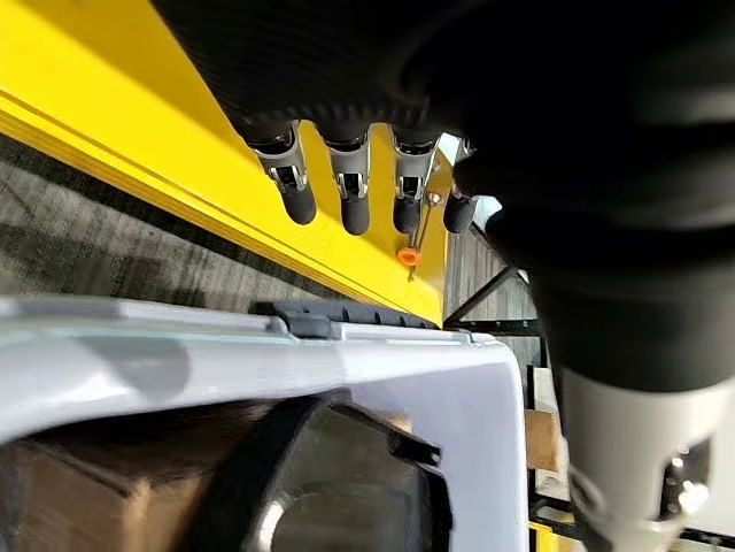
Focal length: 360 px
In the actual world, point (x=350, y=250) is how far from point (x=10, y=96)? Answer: 351 mm
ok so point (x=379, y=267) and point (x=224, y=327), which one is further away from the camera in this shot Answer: Point (x=379, y=267)
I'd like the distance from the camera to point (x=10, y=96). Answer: 243 mm
